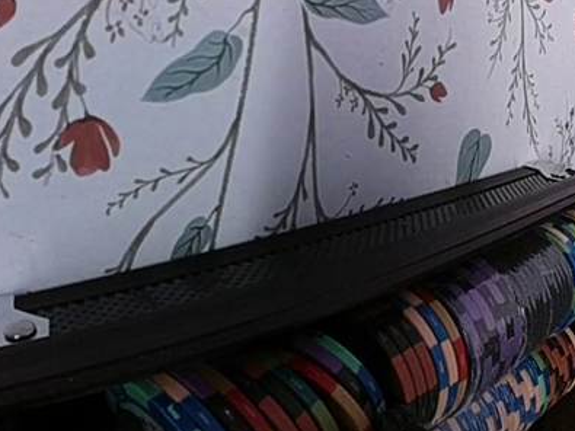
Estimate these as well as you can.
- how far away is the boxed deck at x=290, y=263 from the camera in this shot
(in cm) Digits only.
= No boxed deck in this image.
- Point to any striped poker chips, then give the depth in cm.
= x=481, y=315, 11.3 centimeters
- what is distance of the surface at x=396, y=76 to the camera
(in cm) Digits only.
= 12.6
